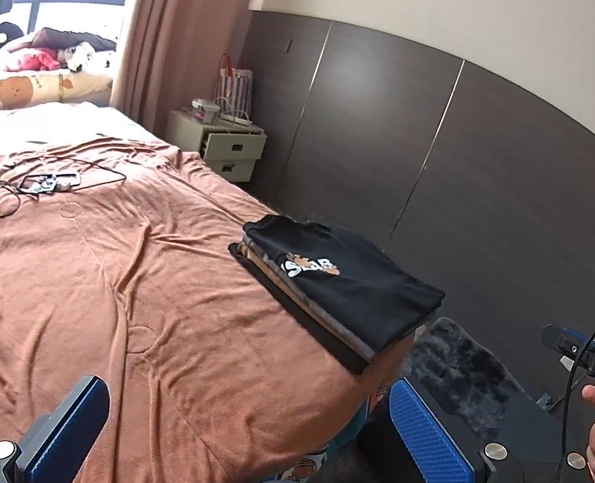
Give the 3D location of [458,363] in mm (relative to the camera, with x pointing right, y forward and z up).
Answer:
(711, 1276, -496)

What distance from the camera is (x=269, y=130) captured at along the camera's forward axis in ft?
6.056

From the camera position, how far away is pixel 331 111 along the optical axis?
1.597 m

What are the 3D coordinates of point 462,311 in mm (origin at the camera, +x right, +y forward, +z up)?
(738, 1352, -285)

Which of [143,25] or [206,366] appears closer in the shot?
[206,366]

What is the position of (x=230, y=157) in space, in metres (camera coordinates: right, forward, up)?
(-0.340, 1.719, 0.443)

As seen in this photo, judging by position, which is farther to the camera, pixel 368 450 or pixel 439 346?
pixel 439 346

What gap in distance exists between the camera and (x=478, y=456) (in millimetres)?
73

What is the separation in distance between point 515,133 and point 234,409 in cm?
137.1

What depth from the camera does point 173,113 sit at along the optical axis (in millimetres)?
1645

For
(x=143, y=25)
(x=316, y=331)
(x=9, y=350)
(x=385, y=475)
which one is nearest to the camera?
(x=9, y=350)

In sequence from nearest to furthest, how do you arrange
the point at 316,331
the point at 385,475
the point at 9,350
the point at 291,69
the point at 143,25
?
the point at 9,350 → the point at 316,331 → the point at 385,475 → the point at 143,25 → the point at 291,69

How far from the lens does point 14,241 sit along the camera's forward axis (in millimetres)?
474

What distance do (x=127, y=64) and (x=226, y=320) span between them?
150.0cm

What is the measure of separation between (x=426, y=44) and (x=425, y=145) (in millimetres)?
473

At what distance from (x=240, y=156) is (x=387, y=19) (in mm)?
1057

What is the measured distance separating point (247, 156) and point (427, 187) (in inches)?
37.35

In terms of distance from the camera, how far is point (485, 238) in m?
1.254

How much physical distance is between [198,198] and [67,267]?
37.1 centimetres

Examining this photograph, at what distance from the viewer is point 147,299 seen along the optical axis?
19.03 inches

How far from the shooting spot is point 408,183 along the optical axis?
4.702 ft

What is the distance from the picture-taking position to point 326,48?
1.530 m

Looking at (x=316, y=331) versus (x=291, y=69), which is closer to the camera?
(x=316, y=331)
